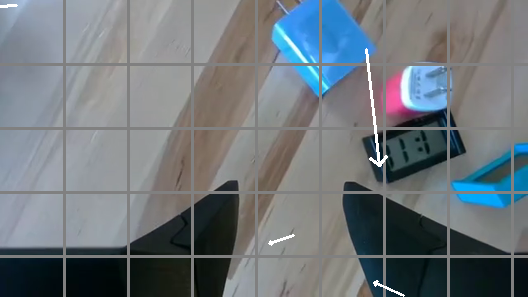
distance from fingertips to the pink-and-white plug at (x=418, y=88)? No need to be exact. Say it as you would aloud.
five inches
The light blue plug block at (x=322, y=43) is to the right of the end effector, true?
yep
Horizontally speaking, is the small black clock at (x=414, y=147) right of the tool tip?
yep
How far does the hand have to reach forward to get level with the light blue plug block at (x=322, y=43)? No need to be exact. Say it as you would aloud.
four inches
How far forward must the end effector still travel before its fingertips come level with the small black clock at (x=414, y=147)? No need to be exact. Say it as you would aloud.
three inches
